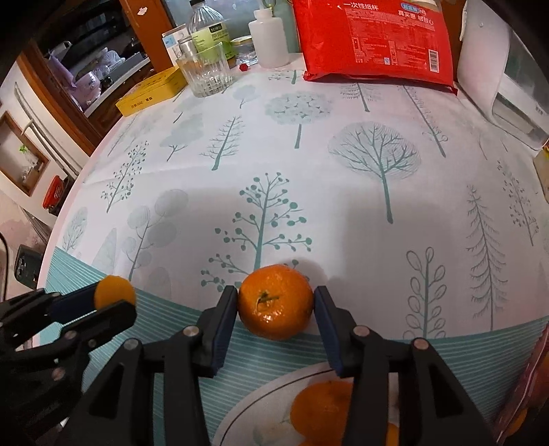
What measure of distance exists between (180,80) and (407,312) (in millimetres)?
526

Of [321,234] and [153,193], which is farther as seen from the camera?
[153,193]

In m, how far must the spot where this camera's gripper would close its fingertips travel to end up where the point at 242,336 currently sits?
0.041

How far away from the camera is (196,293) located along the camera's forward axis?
0.497 ft

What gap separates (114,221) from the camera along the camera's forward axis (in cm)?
20.5

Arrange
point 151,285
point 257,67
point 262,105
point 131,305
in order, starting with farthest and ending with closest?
1. point 257,67
2. point 262,105
3. point 151,285
4. point 131,305

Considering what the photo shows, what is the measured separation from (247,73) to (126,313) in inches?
16.23

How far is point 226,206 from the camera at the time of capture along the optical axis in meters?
0.179

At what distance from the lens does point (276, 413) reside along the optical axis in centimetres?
10.6

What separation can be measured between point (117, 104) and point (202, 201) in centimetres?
45.6

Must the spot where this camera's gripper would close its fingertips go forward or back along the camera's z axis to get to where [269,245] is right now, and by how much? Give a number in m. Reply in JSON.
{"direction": "forward", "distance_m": 0.029}

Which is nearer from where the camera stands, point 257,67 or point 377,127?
point 377,127

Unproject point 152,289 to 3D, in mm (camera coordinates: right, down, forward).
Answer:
(-108, 47, 159)

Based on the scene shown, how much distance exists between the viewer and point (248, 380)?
119 mm

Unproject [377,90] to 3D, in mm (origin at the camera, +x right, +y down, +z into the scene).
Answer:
(152, -217, 228)

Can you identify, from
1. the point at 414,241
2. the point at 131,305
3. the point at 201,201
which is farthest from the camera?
the point at 201,201

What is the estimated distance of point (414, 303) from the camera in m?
0.121

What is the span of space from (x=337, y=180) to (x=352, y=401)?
0.162 meters

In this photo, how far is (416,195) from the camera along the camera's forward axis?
153mm

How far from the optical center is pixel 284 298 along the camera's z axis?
10.4 centimetres

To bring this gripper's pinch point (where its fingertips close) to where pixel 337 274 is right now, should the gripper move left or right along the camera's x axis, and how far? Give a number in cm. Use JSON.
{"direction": "right", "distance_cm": 4.2}

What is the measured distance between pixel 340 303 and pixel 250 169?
0.141 meters

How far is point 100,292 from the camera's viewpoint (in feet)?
0.321

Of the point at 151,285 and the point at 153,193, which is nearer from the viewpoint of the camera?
the point at 151,285

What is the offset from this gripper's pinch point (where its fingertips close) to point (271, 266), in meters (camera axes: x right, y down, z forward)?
(-0.003, -0.019, -0.011)

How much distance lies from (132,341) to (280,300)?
0.244ft

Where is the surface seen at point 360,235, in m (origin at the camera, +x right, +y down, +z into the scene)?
(0.064, -0.001, 0.148)
